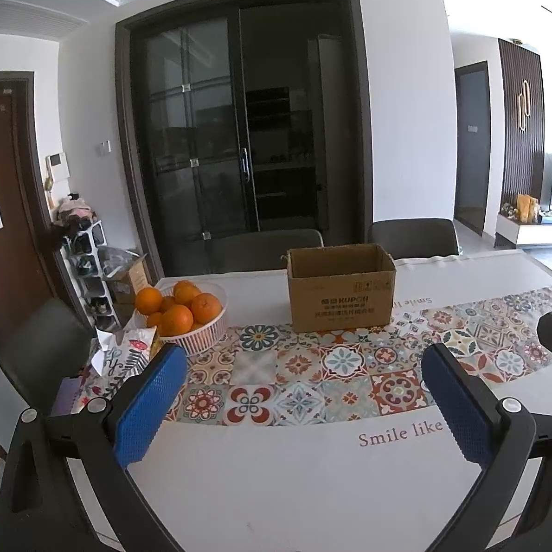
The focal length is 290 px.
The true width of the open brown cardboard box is 230 mm.
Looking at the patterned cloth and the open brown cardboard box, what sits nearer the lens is the patterned cloth.
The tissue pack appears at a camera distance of 383 mm.
